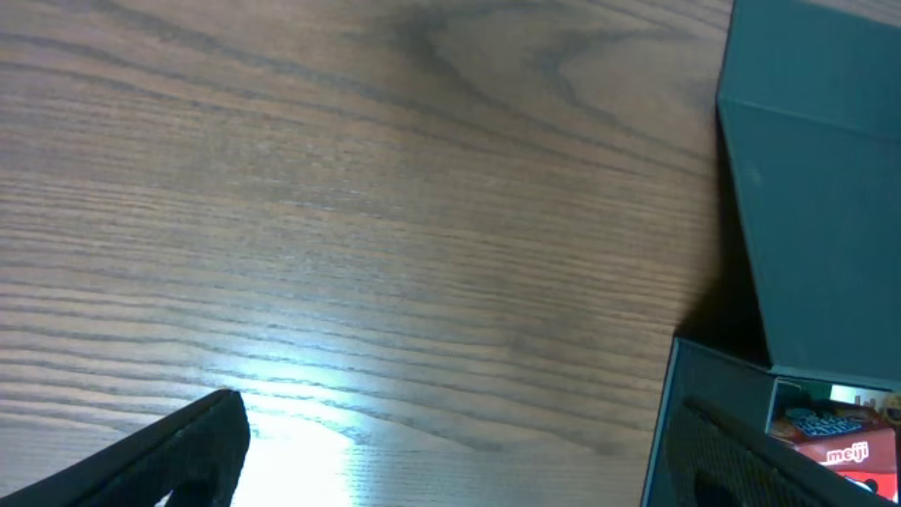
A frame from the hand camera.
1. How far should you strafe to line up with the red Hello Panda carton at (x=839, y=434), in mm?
Right 229 mm.
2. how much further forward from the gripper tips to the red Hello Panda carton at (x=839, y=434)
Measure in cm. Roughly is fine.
Approx. 12 cm.
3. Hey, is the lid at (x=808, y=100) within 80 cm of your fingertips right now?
Yes.
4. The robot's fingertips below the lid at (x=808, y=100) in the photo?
Yes.
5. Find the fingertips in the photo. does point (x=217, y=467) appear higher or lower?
Lower.
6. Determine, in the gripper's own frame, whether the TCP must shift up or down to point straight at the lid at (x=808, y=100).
Up.
